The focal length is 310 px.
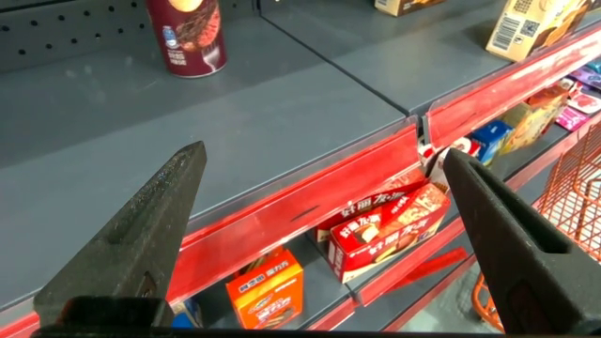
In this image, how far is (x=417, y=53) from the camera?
352mm

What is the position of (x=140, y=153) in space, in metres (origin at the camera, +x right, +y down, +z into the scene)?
(-0.121, -0.015, 0.239)

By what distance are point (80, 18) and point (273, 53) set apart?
20.4 cm

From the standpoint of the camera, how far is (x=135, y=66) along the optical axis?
33.1 cm

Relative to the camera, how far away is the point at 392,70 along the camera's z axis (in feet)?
1.064

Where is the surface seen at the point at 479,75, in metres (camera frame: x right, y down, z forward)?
(0.189, -0.101, 0.319)

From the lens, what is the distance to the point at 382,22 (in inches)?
16.30

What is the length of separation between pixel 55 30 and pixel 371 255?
1.771ft

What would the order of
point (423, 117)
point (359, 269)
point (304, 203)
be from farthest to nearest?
point (359, 269) → point (423, 117) → point (304, 203)

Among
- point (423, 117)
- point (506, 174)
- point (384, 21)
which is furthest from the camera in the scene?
point (506, 174)

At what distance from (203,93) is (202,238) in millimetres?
157

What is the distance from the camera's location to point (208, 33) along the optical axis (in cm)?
29.1

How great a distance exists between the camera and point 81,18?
1.067 ft

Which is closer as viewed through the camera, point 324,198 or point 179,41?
point 324,198

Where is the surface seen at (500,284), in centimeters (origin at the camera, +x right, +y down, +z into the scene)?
(6.0, 3.3, 9.1)

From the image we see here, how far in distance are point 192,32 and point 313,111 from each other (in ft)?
0.433

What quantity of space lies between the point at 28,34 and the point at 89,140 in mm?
162

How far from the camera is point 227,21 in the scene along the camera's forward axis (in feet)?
1.331

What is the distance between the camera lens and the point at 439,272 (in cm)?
102.4

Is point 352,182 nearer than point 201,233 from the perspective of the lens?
No

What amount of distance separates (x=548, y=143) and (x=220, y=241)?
40.01 inches

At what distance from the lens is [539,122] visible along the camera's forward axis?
0.804m
